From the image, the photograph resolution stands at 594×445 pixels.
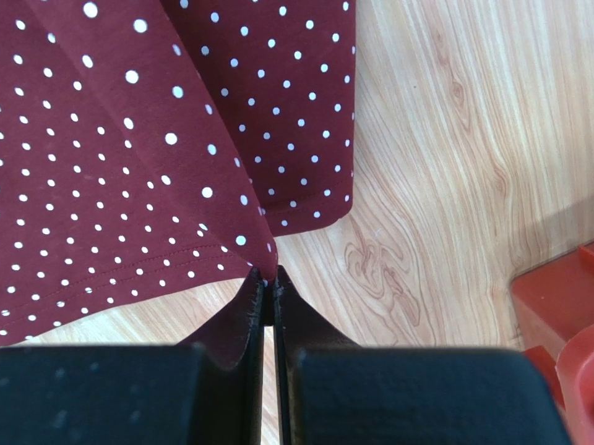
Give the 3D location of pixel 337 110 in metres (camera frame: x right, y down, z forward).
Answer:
(0.019, -0.053, 0.191)

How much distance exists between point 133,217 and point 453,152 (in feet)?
0.57

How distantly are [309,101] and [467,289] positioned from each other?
164 mm

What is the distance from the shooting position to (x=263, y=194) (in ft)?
0.67

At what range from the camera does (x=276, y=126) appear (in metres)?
0.19

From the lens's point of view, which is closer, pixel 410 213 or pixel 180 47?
pixel 180 47

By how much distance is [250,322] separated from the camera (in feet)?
0.29

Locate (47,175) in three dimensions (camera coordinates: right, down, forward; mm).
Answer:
(-120, -23, 184)

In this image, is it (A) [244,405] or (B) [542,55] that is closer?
(A) [244,405]

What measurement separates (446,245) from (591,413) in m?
0.10

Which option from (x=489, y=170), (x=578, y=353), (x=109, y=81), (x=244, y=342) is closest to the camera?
(x=244, y=342)

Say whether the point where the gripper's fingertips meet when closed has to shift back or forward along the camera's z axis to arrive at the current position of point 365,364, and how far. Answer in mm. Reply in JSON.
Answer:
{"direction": "back", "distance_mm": 116}

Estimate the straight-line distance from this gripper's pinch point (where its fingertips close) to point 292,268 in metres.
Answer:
0.09

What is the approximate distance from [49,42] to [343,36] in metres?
0.13

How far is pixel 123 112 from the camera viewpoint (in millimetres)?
161

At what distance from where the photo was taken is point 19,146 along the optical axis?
17.7 cm

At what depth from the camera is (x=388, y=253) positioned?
24.3 cm

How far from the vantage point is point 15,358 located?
0.105ft

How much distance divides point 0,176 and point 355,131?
17.6 cm

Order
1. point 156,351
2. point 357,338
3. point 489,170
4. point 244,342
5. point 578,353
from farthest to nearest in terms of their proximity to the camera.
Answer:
point 357,338 > point 489,170 > point 578,353 > point 244,342 > point 156,351

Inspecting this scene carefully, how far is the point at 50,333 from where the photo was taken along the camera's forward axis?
22.7 cm

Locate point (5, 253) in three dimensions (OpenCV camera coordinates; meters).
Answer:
(-0.152, 0.016, 0.197)

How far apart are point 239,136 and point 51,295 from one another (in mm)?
137

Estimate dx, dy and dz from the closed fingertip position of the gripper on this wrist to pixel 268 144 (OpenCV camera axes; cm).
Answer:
(-0.4, -5.4, 4.4)

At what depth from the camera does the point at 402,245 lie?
24.2 centimetres

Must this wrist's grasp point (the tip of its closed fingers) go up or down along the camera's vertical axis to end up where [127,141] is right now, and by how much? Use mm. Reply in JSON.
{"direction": "up", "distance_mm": 54}
